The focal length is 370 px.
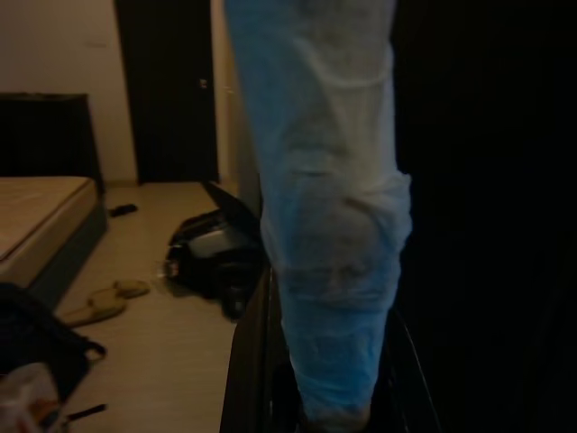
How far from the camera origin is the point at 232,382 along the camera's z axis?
0.220 feet

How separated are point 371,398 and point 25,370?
114.4 cm

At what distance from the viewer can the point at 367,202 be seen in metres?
0.066

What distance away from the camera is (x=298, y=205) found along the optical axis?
0.222 feet

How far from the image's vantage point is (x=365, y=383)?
2.45 inches

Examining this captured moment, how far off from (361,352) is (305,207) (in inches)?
1.06

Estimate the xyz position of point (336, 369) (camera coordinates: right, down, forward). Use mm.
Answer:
(8, 26, 61)

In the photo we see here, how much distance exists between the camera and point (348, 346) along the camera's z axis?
0.061 m

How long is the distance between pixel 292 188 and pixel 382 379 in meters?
0.041

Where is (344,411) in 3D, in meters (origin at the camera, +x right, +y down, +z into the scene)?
(0.009, 0.035, 0.063)

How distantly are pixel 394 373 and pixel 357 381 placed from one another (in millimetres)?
13

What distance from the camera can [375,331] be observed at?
0.061 meters

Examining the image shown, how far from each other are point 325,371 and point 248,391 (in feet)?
0.048

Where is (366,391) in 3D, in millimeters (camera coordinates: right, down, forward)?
(13, 31, 63)

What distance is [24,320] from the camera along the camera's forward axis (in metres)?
1.011

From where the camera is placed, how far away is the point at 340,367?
61mm

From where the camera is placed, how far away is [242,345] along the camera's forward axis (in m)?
0.073
